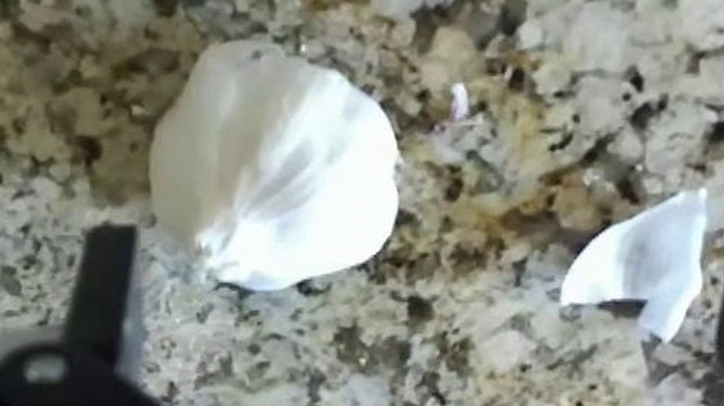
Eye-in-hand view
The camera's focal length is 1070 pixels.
- Versus the white garlic bulb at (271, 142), is the papery garlic flake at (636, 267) further right or further left in the image?
- Right
- relative to the white garlic bulb, is the papery garlic flake down or up in the photo
- Down
- width of the white garlic bulb more than 40 mm? Reply YES or NO.
- YES
